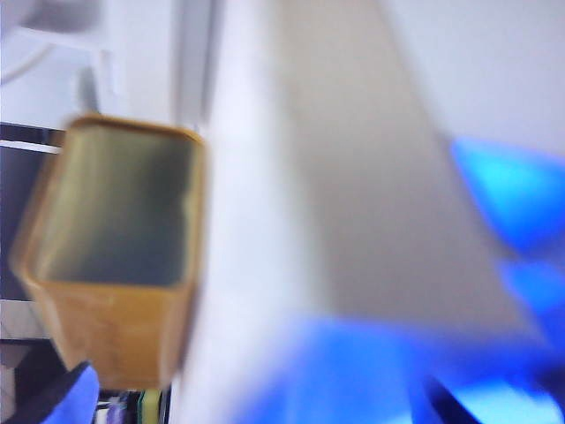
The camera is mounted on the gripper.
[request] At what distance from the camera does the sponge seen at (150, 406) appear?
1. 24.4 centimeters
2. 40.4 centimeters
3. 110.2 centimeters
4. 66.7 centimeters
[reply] 4
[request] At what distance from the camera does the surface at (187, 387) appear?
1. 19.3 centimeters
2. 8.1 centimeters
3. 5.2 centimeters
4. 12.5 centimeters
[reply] 1
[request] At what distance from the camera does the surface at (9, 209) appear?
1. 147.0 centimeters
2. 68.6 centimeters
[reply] 2
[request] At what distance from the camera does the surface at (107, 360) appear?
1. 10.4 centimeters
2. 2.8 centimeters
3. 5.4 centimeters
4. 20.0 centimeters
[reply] 4
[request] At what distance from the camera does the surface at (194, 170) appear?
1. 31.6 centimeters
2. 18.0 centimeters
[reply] 2
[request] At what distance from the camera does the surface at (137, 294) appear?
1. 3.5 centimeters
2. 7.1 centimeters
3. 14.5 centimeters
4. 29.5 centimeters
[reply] 3
